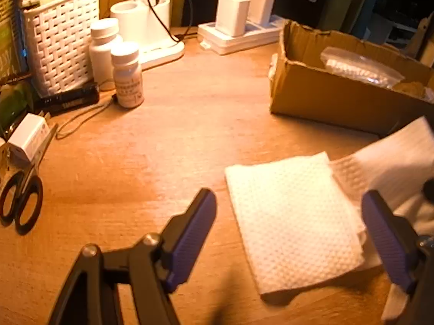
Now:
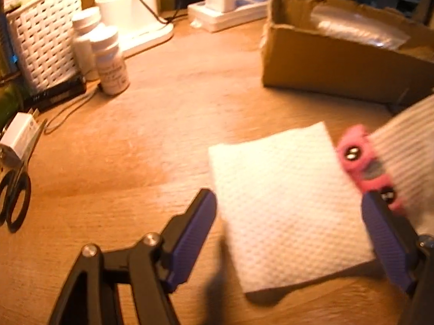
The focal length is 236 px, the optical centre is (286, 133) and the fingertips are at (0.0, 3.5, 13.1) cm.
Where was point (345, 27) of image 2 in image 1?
[349, 65]
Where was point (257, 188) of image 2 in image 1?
[271, 205]
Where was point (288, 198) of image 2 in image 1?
[296, 215]
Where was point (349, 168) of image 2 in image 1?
[347, 190]
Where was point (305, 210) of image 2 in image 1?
[310, 224]
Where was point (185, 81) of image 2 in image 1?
[199, 103]
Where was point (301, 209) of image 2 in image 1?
[307, 224]
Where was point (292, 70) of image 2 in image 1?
[298, 100]
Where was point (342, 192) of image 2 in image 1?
[341, 209]
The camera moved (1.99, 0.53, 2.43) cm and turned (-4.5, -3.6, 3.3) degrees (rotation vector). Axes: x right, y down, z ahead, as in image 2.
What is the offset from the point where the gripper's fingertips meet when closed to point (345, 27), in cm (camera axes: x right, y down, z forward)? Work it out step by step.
In image 1: (349, 65)
Lens distortion: too large to triangulate
Depth by eye ≈ 18.3 cm
Right of the camera ≈ 5.1 cm
Down from the camera ≈ -9.1 cm
Offset = (right, down, depth) - fingertips = (5.1, -9.1, 18.3) - (0.0, 3.5, 13.1) = (5.1, -12.6, 5.2) cm
Between the fingers? no
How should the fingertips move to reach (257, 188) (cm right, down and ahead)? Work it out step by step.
In image 1: (271, 205)
Lens distortion: small
Without the rotation = (271, 205) rotated by (4.5, 3.6, -3.3) degrees = (290, 185)
Disparity in x = 290 - 257 = 33 px
Pixels from centre = 290 - 286 = 4 px
Depth = (focal length × move right - pixels from centre × move ahead) / disparity = (236 × 1.99 - 4 × 2.43) / 33 = (469.64 - 9.72) / 33 = 459.92 / 33 = 13.9 cm
Right of the camera = (x - centre x) × depth / focal length = (257 - 286) × 13.9 / 236 = -1.7 cm
Down from the camera = (y - centre y) × depth / focal length = (188 - 133) × 13.9 / 236 = 3.2 cm
Offset = (right, down, depth) - fingertips = (-1.7, 3.2, 13.9) - (0.0, 3.5, 13.1) = (-1.7, -0.3, 0.8) cm
Between the fingers? maybe
